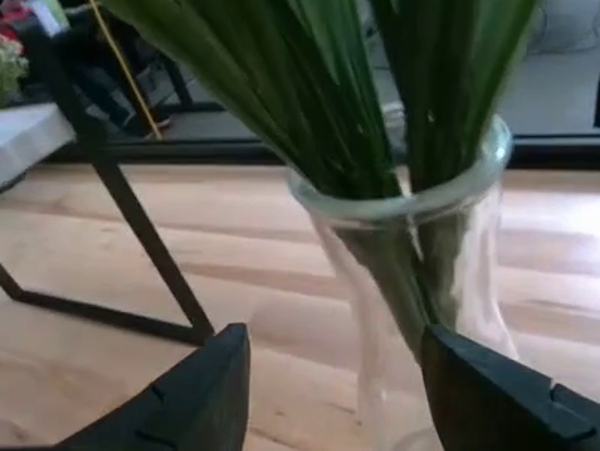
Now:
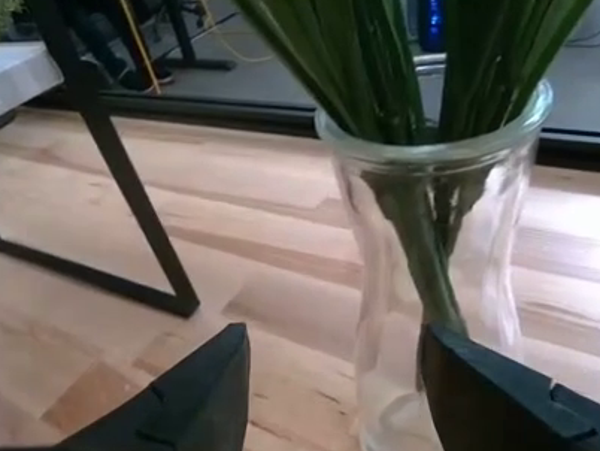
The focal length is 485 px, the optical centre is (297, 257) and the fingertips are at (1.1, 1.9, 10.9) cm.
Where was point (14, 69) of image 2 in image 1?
[31, 130]
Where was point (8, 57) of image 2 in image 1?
[24, 119]
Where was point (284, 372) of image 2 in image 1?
[301, 389]
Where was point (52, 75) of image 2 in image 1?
[65, 131]
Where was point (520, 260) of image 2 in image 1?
[515, 261]
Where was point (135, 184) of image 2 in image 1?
[146, 225]
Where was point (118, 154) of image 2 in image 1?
[129, 199]
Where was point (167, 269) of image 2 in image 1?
[182, 302]
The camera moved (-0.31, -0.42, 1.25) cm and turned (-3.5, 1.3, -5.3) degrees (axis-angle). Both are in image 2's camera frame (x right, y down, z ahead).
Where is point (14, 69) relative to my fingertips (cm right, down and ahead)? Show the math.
Same point in image 1: (31, 130)
Lens distortion: small
Corrected for the turn = (31, 130) rotated by (3.5, -1.3, 5.3) degrees = (26, 70)
Shift in x = 26 - 14 = 12 px
Pixels from centre = 26 - 297 = -271 px
Depth = (focal length · move right - pixels from centre · move ahead) / shift = (485 · (-0.31) - (-271) · 1.25) / 12 = (-150.35 - (-338.75)) / 12 = 188.4 / 12 = 15.7 cm
Right of the camera ≈ -9.3 cm
Down from the camera ≈ -6.2 cm
Offset = (right, down, depth) - fingertips = (-9.3, -6.2, 15.7) - (1.1, 1.9, 10.9) = (-10.4, -8.1, 4.8) cm
If I closed now, would that point be between the fingertips? no
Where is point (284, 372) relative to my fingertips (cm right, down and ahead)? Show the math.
Same point in image 1: (301, 389)
Lens distortion: small
Corrected for the turn = (301, 389) rotated by (3.5, -1.3, 5.3) degrees = (279, 357)
Shift in y = 357 - 372 = -15 px
Pixels from centre = 357 - 257 = 100 px
Depth = (focal length · move down - pixels from centre · move ahead) / shift = (485 · (-0.42) - 100 · 1.25) / (-15) = (-203.7 - 125) / (-15) = -328.7 / (-15) = 21.9 cm
Right of the camera = (x - centre x) · depth / focal length = (284 - 297) · 21.9 / 485 = -0.6 cm
Down from the camera = (y - centre y) · depth / focal length = (372 - 257) · 21.9 / 485 = 5.2 cm
Offset = (right, down, depth) - fingertips = (-0.6, 5.2, 21.9) - (1.1, 1.9, 10.9) = (-1.7, 3.3, 11.0) cm
If I closed now, would that point be between the fingertips? no
